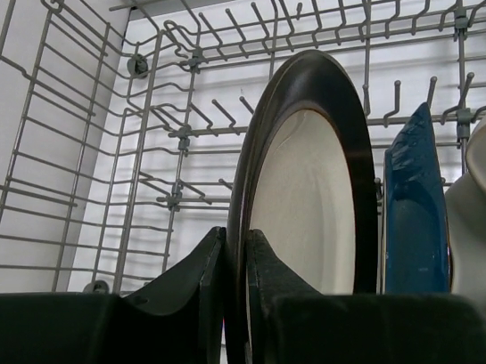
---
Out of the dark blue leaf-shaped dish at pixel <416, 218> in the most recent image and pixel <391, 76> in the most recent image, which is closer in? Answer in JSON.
{"result": "dark blue leaf-shaped dish at pixel <416, 218> in the most recent image"}

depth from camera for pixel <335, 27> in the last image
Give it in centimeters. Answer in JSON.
{"result_cm": 41.4}

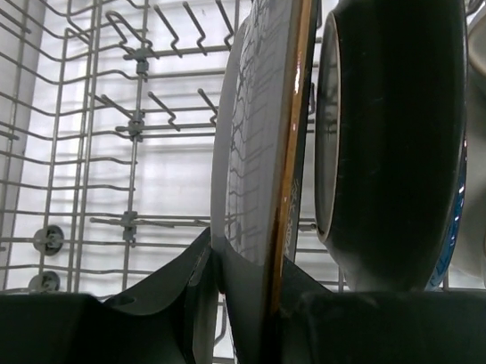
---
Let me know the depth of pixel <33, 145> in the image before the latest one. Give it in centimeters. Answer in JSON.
{"result_cm": 38.6}

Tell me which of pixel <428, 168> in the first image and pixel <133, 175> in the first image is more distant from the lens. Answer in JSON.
{"result": "pixel <133, 175> in the first image"}

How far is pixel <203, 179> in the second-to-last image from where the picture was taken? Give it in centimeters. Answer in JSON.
{"result_cm": 42.8}

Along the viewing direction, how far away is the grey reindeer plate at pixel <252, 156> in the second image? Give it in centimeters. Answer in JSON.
{"result_cm": 9.1}

